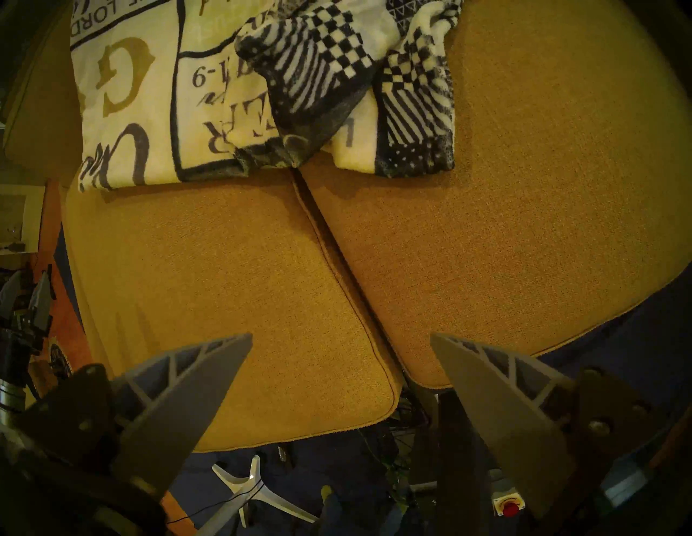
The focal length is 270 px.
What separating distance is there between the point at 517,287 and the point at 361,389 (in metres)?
0.22

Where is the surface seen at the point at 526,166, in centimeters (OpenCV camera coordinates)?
(16.9, -9.1, 21.8)

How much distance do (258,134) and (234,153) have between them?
41 millimetres

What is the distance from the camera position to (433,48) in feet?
0.61

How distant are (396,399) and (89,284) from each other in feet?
2.06

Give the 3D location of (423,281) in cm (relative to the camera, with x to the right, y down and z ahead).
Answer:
(8.6, 1.7, 27.3)

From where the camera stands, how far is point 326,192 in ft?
0.98

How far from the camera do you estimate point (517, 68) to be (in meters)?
0.20

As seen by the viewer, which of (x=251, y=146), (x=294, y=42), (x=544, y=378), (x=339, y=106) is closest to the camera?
(x=544, y=378)

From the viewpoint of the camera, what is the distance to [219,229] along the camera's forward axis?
0.34 meters

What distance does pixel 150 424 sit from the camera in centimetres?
5.6

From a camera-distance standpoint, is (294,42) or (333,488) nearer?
(294,42)

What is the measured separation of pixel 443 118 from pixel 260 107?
192mm

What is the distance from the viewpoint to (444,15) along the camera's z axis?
0.647ft

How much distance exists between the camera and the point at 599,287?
21.8cm

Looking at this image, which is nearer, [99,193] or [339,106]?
[339,106]

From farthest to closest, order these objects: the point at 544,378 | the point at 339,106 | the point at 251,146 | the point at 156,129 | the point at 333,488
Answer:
1. the point at 333,488
2. the point at 156,129
3. the point at 251,146
4. the point at 339,106
5. the point at 544,378

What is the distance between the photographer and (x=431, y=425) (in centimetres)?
79.1

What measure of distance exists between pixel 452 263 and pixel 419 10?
235mm

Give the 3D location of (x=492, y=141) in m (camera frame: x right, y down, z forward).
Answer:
(0.140, -0.114, 0.224)

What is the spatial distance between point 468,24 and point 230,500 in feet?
5.88

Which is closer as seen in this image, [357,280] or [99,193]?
[357,280]

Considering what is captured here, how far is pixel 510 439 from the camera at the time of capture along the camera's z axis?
0.06 metres
